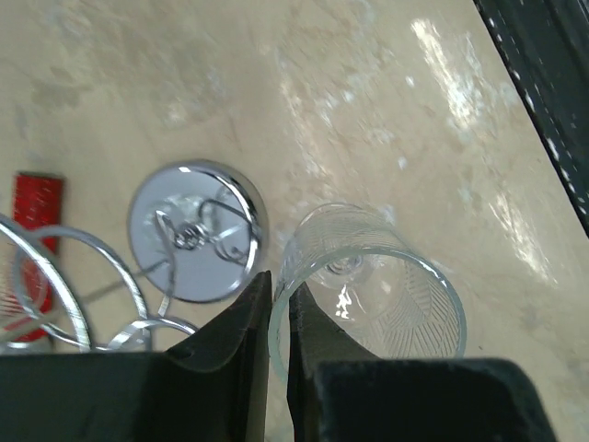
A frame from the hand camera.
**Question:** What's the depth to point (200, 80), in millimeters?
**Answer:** 343 mm

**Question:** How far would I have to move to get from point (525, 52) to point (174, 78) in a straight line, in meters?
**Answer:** 0.312 m

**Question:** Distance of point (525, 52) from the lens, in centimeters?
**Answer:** 28.7 cm

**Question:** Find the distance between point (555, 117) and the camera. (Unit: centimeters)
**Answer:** 29.1 cm

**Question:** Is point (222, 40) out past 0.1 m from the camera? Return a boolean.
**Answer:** True

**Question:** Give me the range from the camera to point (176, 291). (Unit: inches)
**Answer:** 14.4 in

